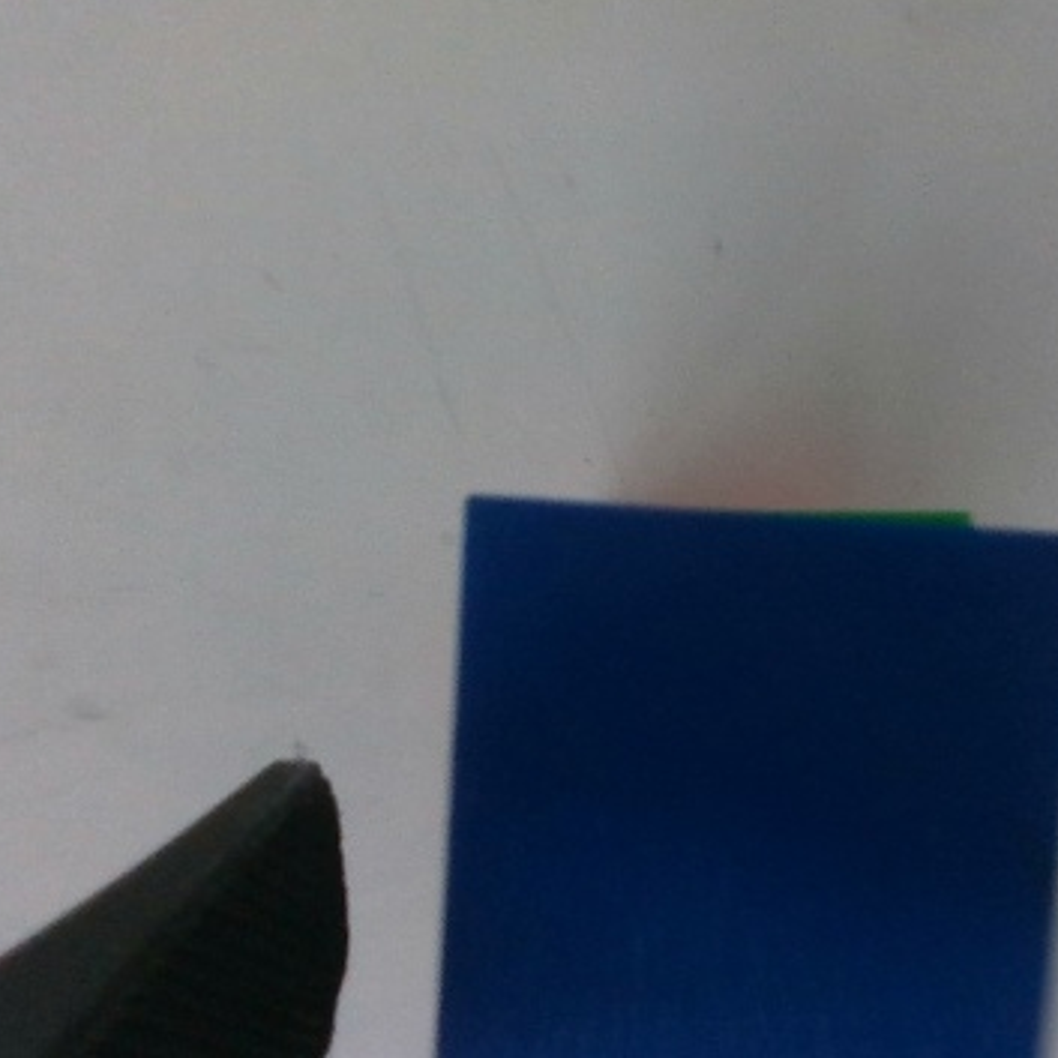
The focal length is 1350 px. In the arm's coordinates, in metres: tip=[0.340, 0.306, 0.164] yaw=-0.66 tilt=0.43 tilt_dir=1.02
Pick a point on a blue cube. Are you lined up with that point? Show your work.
Blue cube: at (759, 774)
Where the gripper would land: (746, 813)
Gap right in the image ≈ 0.002 m
Gap up in the image ≈ 0.004 m
Image right, in the arm's axes = (cos(yaw), sin(yaw)) = (cos(-0.66), sin(-0.66)) = (0.790, -0.613)
Image up, in the arm's axes = (-sin(yaw), cos(yaw)) = (0.613, 0.790)
Move = gap right * image right + gap up * image up = 0.002 * (0.790, -0.613) + 0.004 * (0.613, 0.790) = (0.004, 0.002) m
New position = tip + move = (0.340, 0.306) + (0.004, 0.002) = (0.344, 0.308) m
Length of the move = sqrt(0.004^2 + 0.002^2) = 0.004 m
Lined up (within 0.02 m)? 0.004 < 0.02, so yes
